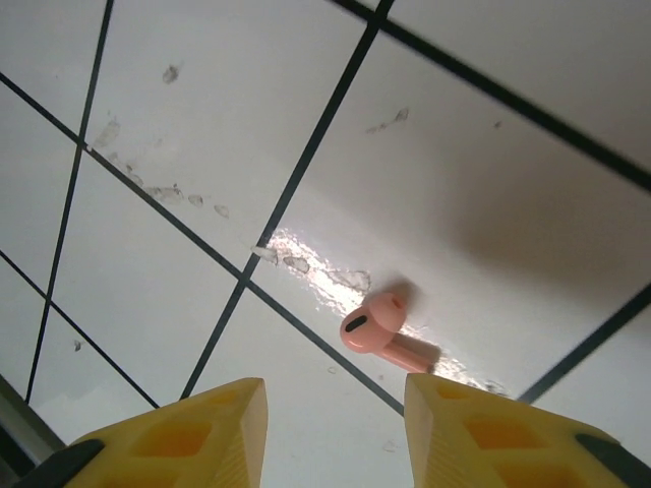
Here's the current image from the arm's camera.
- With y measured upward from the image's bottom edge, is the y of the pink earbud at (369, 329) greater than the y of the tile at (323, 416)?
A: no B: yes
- B
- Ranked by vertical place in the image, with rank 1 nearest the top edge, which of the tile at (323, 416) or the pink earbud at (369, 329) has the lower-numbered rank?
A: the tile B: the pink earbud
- B
